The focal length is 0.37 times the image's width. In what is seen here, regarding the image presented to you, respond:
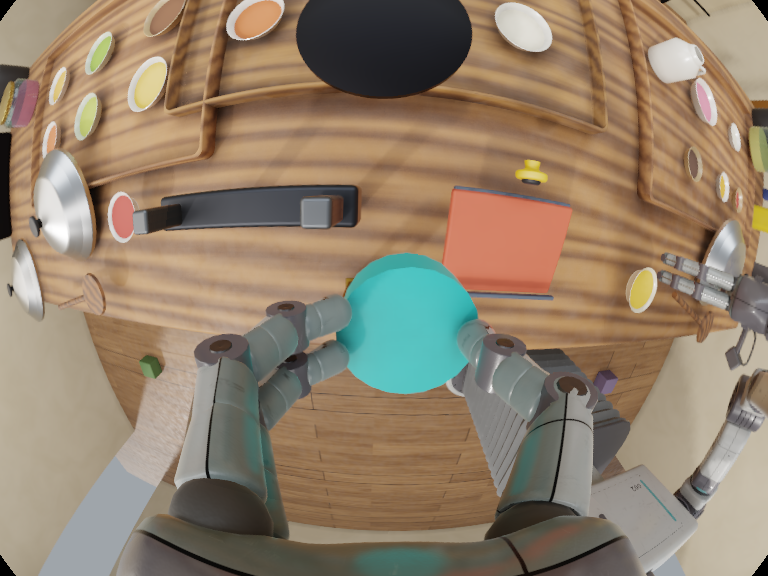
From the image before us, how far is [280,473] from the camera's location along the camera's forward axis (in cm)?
184.2

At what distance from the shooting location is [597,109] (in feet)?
1.115

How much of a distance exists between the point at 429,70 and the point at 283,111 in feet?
0.991

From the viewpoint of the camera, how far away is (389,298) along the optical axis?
0.125 meters

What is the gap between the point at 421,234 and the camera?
45.0cm

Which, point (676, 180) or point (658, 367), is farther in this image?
point (658, 367)

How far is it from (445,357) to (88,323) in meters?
2.855

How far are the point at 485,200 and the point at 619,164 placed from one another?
0.386 meters

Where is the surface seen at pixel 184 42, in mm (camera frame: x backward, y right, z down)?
(-292, -383, -471)

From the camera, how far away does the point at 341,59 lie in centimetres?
17.8

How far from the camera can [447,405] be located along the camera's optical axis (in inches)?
61.08

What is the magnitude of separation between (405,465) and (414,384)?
203.8 cm

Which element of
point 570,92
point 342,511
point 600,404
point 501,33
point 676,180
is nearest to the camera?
point 501,33

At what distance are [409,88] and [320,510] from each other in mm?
3018

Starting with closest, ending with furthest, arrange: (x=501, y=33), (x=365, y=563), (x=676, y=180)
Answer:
(x=365, y=563) < (x=501, y=33) < (x=676, y=180)

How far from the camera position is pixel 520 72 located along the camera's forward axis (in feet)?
1.126

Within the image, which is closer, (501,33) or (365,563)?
(365,563)

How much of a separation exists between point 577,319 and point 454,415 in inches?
51.08

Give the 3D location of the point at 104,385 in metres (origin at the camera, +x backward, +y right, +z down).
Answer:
(-1.559, -2.569, 0.896)

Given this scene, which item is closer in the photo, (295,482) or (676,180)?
(676,180)

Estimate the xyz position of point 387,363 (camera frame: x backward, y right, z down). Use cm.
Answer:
(-13.7, 0.2, 3.8)

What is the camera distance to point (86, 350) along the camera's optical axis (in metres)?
1.397

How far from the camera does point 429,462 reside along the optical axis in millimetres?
1748
